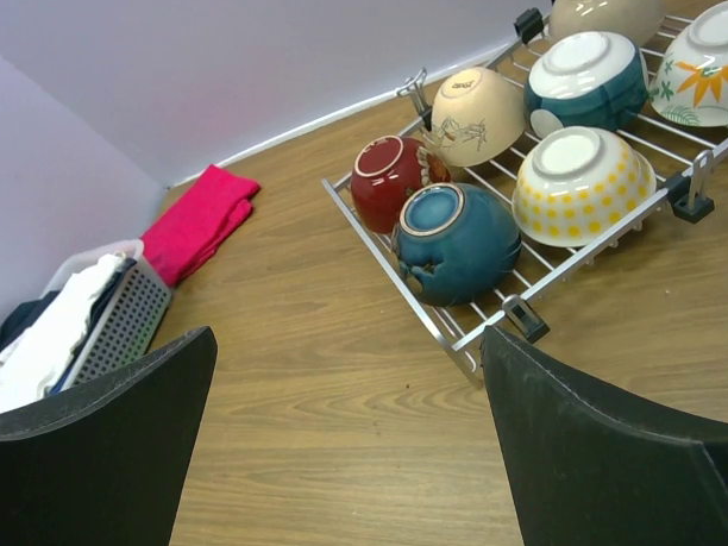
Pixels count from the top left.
What is the Euclidean distance between pixel 406,365 and pixel 301,89 (mm)? Leave out the unit.

566

Any idea how far pixel 402,510 is from pixel 435,205 (mm)? Leave out the unit.

265

How far from pixel 343,18 is pixel 476,499 (mm)? Leave out the unit.

669

Under 1000 mm from the camera, pixel 711,137? True or false?

true

